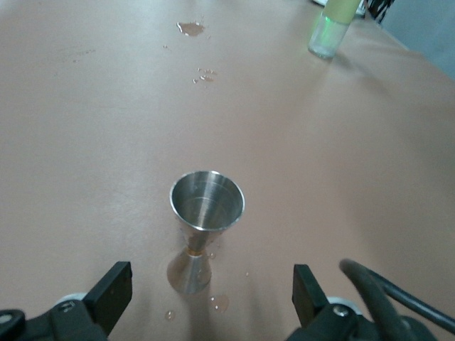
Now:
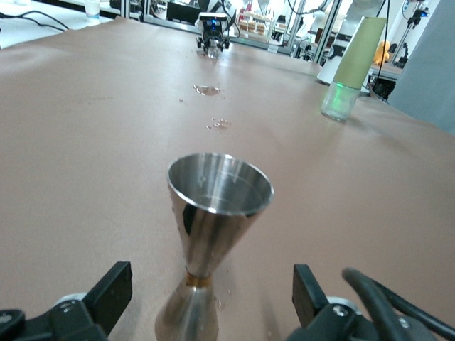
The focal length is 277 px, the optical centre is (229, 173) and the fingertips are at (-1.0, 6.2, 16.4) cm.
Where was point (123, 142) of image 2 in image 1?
[116, 108]
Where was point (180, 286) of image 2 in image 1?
[182, 253]
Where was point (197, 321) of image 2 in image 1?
[196, 273]
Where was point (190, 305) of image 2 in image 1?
[191, 265]
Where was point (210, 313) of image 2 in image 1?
[205, 267]
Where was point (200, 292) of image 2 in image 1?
[198, 258]
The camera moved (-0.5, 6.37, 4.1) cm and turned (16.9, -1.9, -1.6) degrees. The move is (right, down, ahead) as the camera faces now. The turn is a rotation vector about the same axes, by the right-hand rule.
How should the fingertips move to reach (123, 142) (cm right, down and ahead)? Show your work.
Match in image 1: (116, 108)
Lens distortion: small
Without the rotation = (116, 108) rotated by (-16.9, 1.9, 1.6) degrees = (130, 188)
Shift in y = 188 − 142 = 46 px
Pixels from centre = 188 − 173 = 15 px
Depth = (focal length × move down − pixels from centre × move ahead) ÷ shift = (277 × 6.37 − 15 × 4.1) ÷ 46 = (1764.49 − 61.5) ÷ 46 = 1702.99 ÷ 46 = 37.0 cm
Right of the camera ≈ -14.3 cm
Down from the camera ≈ -4.2 cm
Offset = (right, down, depth) − fingertips = (-14.3, -4.2, 37.0) − (-1.0, 6.2, 16.4) = (-13.3, -10.4, 20.6) cm
If I closed now, would that point be between the fingertips? no
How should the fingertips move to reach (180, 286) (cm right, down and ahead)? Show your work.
Match in image 1: (182, 253)
Lens distortion: small
Without the rotation = (182, 253) rotated by (-16.9, 1.9, 1.6) degrees = (182, 351)
Shift in y = 351 − 286 = 65 px
Pixels from centre = 351 − 173 = 178 px
Depth = (focal length × move down − pixels from centre × move ahead) ÷ shift = (277 × 6.37 − 178 × 4.1) ÷ 65 = (1764.49 − 729.8) ÷ 65 = 1034.69 ÷ 65 = 15.9 cm
Right of the camera = (x − centre x) × depth ÷ focal length = (180 − 229) × 15.9 ÷ 277 = -2.8 cm
Down from the camera = (y − centre y) × depth ÷ focal length = (286 − 173) × 15.9 ÷ 277 = 6.5 cm
Offset = (right, down, depth) − fingertips = (-2.8, 6.5, 15.9) − (-1.0, 6.2, 16.4) = (-1.8, 0.3, -0.5) cm
If I closed now, would that point be between the fingertips? yes
